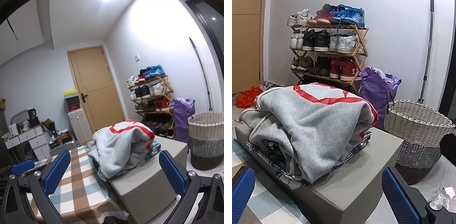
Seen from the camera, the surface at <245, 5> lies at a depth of 1.59m.
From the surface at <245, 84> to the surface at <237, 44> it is 0.49m.
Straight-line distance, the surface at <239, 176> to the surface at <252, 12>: 2.20m.
